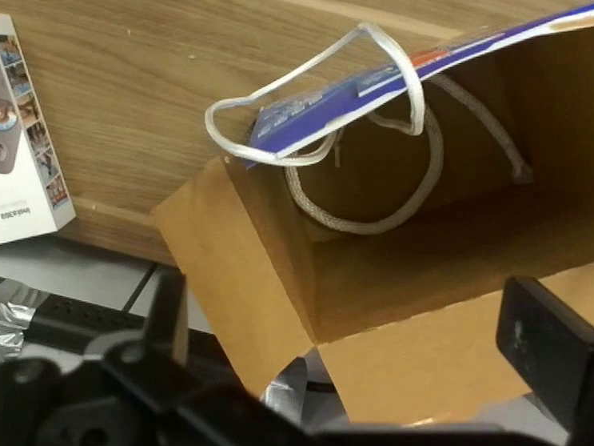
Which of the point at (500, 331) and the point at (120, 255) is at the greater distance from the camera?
point at (120, 255)
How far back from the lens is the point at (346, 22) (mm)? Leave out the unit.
599
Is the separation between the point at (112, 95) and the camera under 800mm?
Yes
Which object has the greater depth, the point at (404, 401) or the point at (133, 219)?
point at (133, 219)
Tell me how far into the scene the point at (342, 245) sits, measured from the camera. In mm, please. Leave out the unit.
645
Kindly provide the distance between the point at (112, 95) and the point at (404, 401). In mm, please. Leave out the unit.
423
